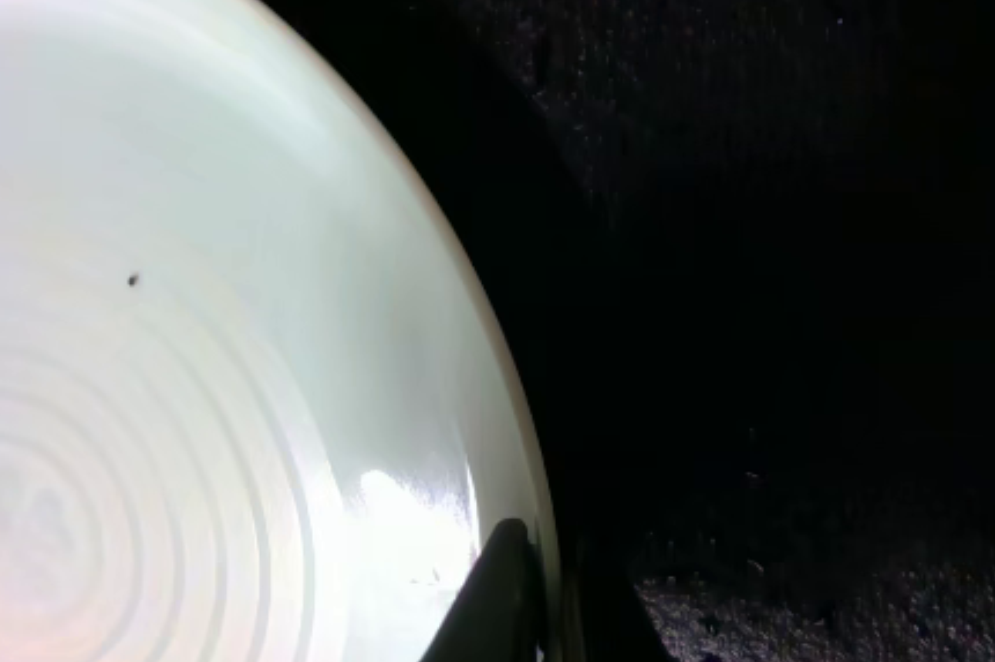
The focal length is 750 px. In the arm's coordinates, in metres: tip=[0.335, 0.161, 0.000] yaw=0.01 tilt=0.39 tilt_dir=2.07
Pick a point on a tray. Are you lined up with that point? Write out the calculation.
Tray: at (246, 359)
Going straight down, the gripper lands at: (550, 557)
Offset right in the picture ≈ -0.045 m
Offset up in the picture ≈ 0.025 m
Picture right, in the arm's axes = (cos(yaw), sin(yaw)) = (cos(0.01), sin(0.01)) = (1.000, 0.010)
Picture up, in the arm's axes = (-sin(yaw), cos(yaw)) = (-0.010, 1.000)
Move = offset right × picture right + offset up × picture up = -0.045 × (1.000, 0.010) + 0.025 × (-0.010, 1.000) = (-0.045, 0.025) m
New position = tip + move = (0.335, 0.161) + (-0.045, 0.025) = (0.290, 0.186) m
Length of the move = √((-0.045)² + 0.025²) = 0.051 m
Lined up (within 0.02 m)? 0.051 ≥ 0.02, so no
